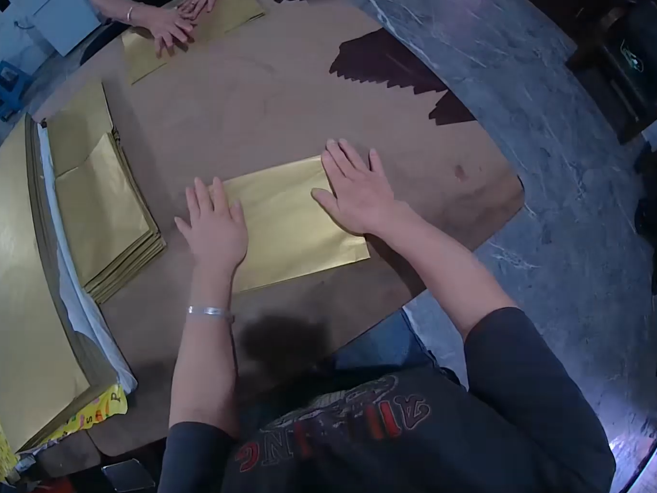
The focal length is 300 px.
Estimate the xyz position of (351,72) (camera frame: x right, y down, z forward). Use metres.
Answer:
(0.046, -0.321, 0.477)

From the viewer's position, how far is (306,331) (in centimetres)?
40.2

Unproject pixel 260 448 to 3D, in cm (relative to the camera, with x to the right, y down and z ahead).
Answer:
(-5.9, 18.5, 21.7)

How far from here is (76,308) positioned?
0.337 metres

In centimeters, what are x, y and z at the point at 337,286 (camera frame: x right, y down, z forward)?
(1.3, 5.5, 41.0)

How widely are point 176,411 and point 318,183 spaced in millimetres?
368

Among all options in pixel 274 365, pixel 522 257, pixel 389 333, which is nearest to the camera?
pixel 274 365

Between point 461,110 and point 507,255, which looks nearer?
point 461,110

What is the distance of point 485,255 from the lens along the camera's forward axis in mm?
949

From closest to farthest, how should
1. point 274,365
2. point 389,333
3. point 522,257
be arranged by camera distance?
point 274,365 < point 389,333 < point 522,257

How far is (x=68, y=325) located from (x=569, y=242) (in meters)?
1.485

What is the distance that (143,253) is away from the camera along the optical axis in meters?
0.401

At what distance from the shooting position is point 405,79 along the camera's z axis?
1.556 ft

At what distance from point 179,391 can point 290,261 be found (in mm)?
230

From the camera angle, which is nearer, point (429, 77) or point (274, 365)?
point (274, 365)

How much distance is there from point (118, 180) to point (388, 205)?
45.0 centimetres

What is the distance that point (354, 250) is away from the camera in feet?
1.370

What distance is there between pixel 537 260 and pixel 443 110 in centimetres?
78.6

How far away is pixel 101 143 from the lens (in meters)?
0.421

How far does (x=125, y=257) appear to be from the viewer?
0.386 meters

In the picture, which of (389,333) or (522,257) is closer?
(389,333)

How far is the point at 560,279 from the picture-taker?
87.3 cm

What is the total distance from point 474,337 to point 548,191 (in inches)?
41.48
